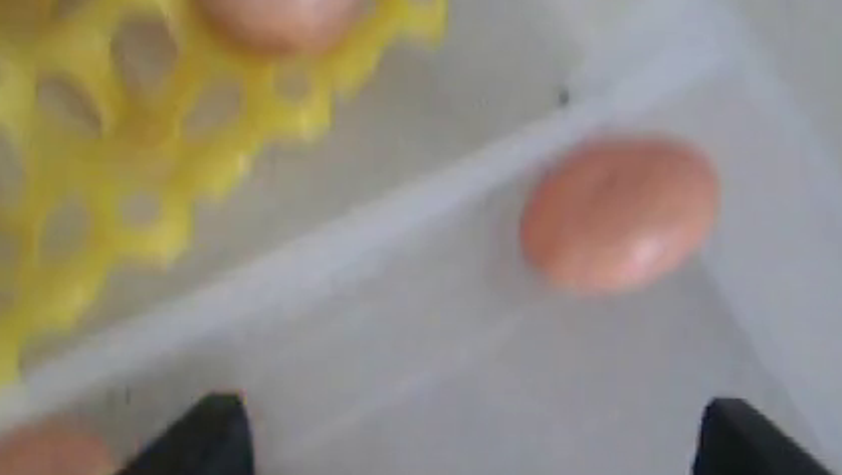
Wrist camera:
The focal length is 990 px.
Panning which way, left or right, would be a mistake if you want the yellow tray at pixel (49,103) centred in the shot?
right
Between saying the brown egg at pixel (619,214) is on the photo's right and saying it is on the photo's left, which is accurate, the first or the second?
the first
